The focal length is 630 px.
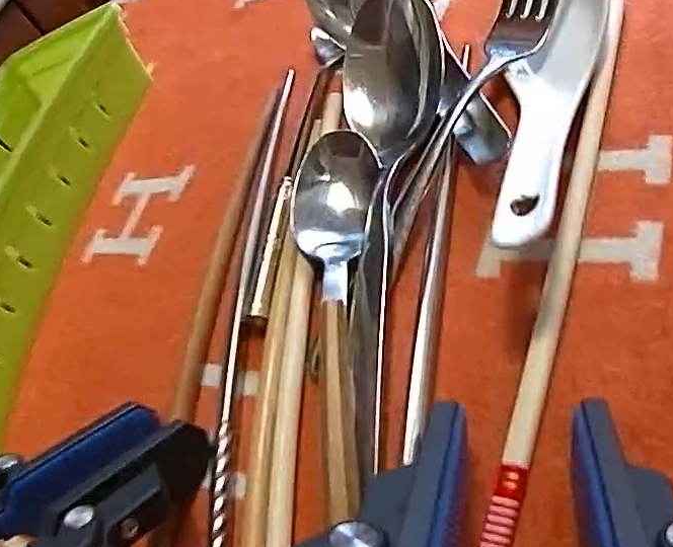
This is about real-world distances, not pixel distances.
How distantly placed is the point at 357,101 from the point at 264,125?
5.2cm

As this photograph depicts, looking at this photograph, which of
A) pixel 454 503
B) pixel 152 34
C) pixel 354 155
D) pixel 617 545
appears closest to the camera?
pixel 617 545

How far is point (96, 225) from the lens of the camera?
261 mm

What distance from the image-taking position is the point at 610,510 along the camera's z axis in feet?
0.262

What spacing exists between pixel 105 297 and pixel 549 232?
167mm

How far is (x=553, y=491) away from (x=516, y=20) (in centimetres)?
14.2

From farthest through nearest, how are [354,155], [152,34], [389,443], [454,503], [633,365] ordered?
[152,34] > [354,155] > [389,443] > [633,365] > [454,503]

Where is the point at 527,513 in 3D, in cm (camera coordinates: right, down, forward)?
(3.8, 5.1, 11.9)

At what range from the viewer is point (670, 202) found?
5.34 inches

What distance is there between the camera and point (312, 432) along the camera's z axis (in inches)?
6.15

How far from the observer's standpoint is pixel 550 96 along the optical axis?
15.6 centimetres

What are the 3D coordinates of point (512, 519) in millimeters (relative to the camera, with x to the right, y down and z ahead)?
(34, 51, 117)

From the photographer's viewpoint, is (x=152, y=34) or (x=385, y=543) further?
(x=152, y=34)

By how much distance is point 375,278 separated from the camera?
162mm

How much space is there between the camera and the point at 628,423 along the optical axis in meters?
0.117

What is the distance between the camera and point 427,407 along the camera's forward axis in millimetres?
140

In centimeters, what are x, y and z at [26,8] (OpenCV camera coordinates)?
(-28.8, -21.9, 46.2)

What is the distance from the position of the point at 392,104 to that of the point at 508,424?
0.102m

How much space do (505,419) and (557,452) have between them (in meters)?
0.015

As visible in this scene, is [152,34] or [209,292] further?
[152,34]

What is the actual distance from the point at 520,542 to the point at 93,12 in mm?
301

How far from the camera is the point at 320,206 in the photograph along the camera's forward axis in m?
0.181

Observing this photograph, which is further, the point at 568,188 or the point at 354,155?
the point at 354,155
